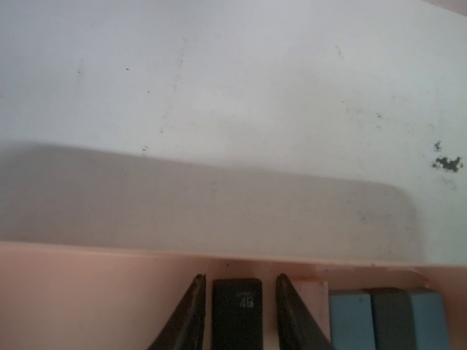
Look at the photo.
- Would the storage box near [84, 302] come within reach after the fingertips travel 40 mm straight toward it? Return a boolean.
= false
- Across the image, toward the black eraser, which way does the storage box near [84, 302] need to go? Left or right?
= right
